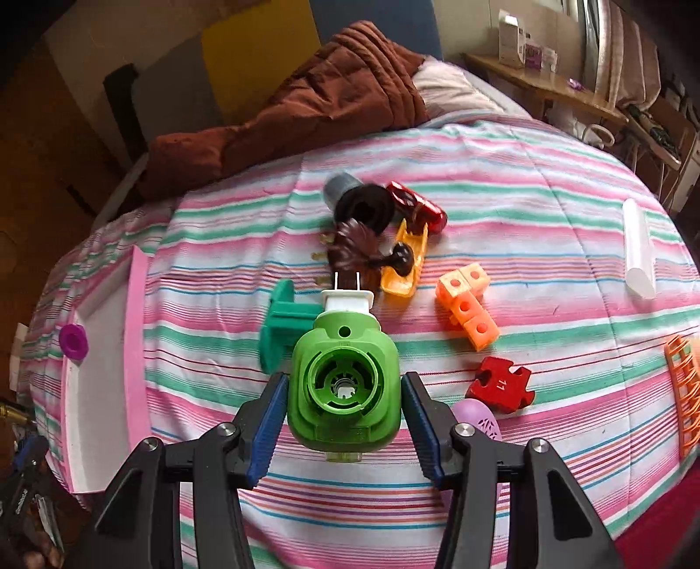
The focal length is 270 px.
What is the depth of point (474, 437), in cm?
7.0
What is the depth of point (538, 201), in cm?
23.3
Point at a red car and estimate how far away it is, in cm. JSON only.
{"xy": [418, 205], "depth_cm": 22.8}
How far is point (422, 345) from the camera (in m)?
0.190
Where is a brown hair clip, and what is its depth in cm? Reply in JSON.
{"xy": [359, 254], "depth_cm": 18.3}
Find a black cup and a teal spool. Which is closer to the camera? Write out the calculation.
Black cup: pixel (365, 208), depth ≈ 22.5 cm
Teal spool: pixel (285, 324), depth ≈ 18.0 cm
Comparison: 18.0 < 22.5
Closer: teal spool
